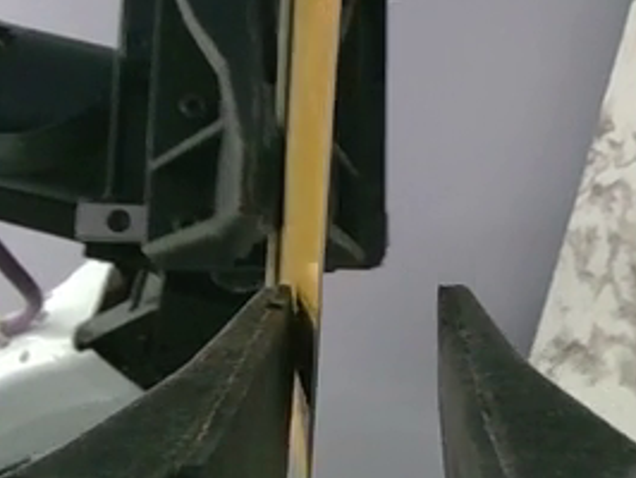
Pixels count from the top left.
Prompt: Tell me how far into the scene the surface at (x=529, y=51) sits, measured from the camera. Measure in centimeters. A rough figure will do.
Response: 78

Prompt: Distance of the tan card located at (x=312, y=106) relative to the surface at (x=400, y=68)? Measure in centimeters. A rough figure will do.
Response: 67

Prompt: What's the camera depth reading for the surface at (x=503, y=194)? Measure in centimeters. A rough figure will do.
Response: 81

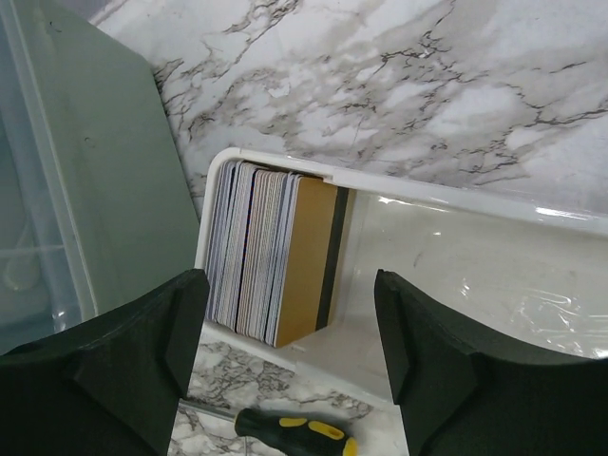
Prompt: Tell me how far into the scene the screwdriver located at (x=294, y=432) sits, measured from the camera. Measure in centimeters. A rough figure will do.
Response: 23

Prompt: Distance of the white tray located at (x=427, y=186) relative to the green lidded box located at (x=95, y=189)? Measure in centimeters. A rough figure will do.
Response: 16

Prompt: What's the camera depth reading for the green lidded box located at (x=95, y=189)? Measure in centimeters. A rough figure will do.
Response: 19

